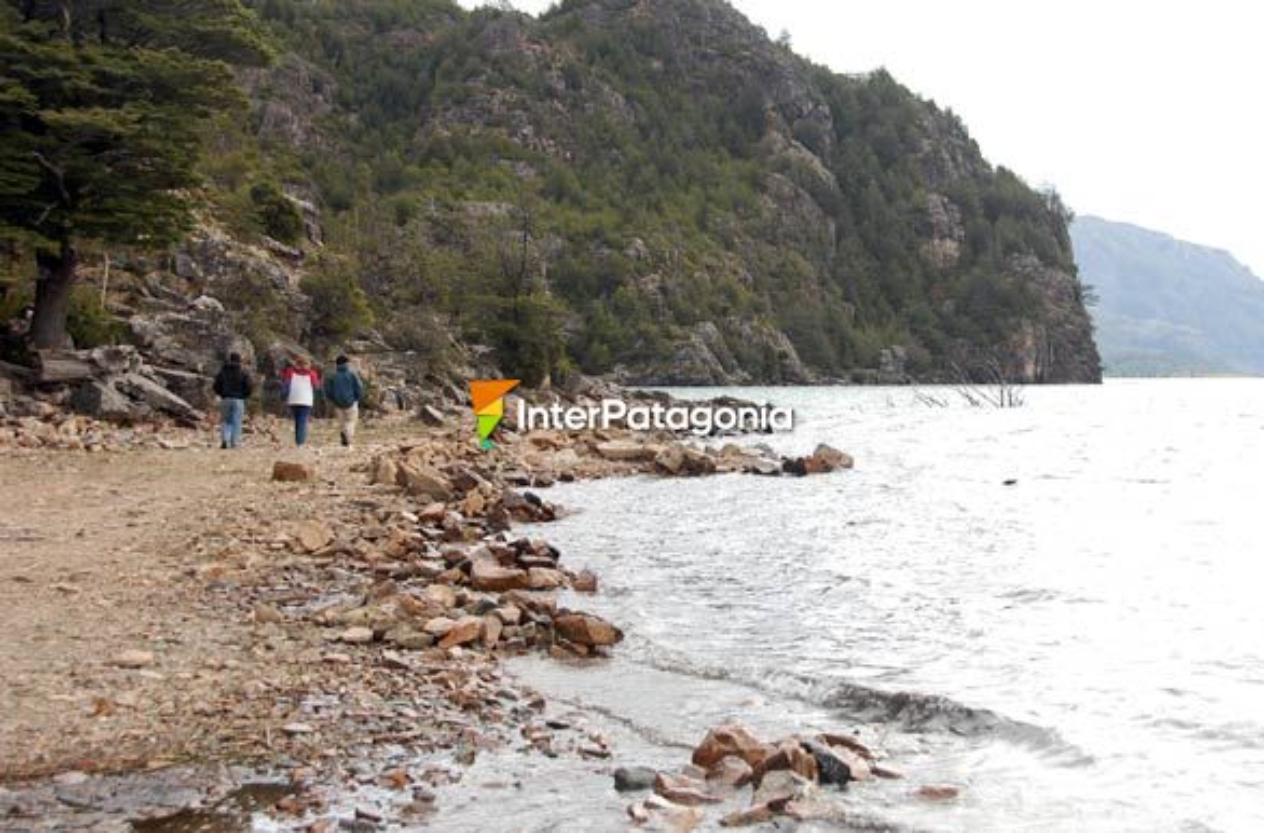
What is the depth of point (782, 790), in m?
5.910
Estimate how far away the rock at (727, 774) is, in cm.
630.3
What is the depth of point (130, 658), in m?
7.627
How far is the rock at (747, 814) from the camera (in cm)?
564.1
